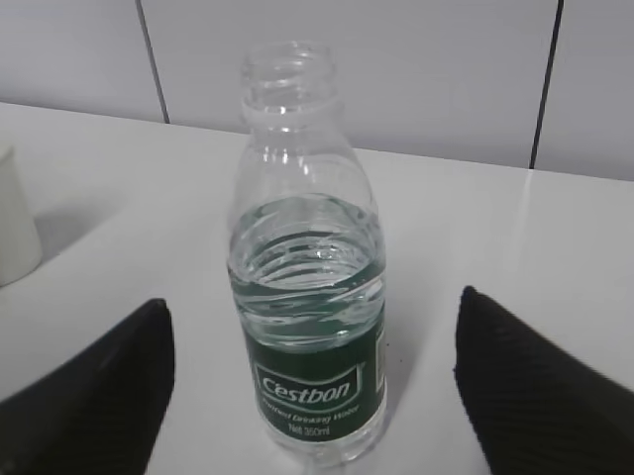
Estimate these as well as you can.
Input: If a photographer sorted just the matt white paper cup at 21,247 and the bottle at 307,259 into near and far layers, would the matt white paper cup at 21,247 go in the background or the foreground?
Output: The background.
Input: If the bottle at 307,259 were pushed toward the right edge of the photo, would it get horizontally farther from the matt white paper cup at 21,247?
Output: Yes.
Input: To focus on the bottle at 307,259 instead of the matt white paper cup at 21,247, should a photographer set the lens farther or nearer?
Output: Nearer.
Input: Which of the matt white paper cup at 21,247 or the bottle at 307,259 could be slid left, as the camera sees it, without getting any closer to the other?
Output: The matt white paper cup.
